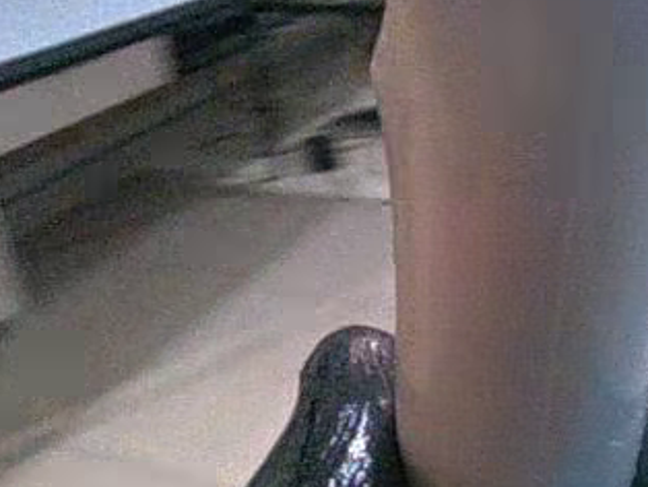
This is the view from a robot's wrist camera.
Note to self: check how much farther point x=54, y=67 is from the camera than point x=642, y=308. about 76.7 centimeters
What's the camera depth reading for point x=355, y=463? about 6.7 centimeters
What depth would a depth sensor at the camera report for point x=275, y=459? about 8.0 centimeters
